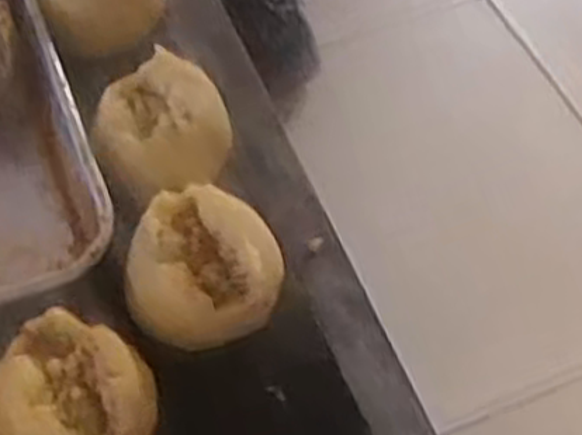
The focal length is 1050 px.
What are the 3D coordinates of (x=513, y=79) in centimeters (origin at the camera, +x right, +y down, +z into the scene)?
(36.9, -23.1, 177.3)

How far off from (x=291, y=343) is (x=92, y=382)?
0.118 meters

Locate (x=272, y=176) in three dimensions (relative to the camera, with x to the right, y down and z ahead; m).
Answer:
(-0.011, -0.023, 0.590)

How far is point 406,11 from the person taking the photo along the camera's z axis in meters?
1.601

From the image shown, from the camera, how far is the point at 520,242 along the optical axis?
5.998 feet

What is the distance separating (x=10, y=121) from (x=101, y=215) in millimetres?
95

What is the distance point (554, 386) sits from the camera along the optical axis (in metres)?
1.302

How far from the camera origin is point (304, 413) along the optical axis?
1.646ft

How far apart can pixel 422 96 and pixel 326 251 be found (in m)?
1.154

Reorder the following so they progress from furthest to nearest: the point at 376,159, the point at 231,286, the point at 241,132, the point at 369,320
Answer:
the point at 376,159
the point at 241,132
the point at 369,320
the point at 231,286

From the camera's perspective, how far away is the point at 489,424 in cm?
126.0

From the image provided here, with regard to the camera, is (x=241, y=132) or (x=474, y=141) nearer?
(x=241, y=132)

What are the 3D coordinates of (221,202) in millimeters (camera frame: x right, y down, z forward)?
(-33, -7, 501)

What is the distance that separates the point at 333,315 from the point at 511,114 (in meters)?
1.299

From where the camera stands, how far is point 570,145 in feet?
6.071

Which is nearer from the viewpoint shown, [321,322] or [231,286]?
[231,286]

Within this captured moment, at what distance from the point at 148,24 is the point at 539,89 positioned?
4.258 ft

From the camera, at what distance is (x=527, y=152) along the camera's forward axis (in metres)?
1.817

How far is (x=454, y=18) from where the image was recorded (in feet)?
5.434

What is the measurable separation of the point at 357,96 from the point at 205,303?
3.867 ft

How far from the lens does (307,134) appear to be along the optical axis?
1.601 m

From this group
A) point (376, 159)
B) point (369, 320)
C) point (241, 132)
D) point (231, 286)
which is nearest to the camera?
point (231, 286)

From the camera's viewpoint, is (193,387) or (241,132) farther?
(241,132)
